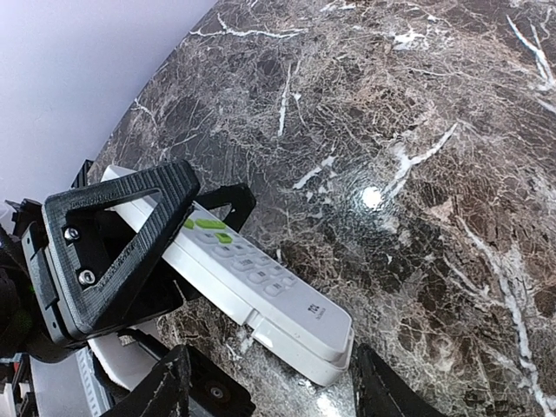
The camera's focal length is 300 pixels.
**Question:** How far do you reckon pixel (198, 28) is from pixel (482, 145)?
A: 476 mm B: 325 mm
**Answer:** A

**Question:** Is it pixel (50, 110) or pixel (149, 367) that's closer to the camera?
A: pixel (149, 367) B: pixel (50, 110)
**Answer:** A

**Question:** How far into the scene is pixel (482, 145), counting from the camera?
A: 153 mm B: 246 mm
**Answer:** A

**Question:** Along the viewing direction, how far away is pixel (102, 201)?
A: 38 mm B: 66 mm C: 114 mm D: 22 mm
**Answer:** C

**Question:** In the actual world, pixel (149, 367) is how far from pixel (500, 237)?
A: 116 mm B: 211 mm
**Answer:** B

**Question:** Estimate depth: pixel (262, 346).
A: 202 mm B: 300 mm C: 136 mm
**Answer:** A

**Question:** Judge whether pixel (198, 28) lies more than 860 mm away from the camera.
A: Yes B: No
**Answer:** B

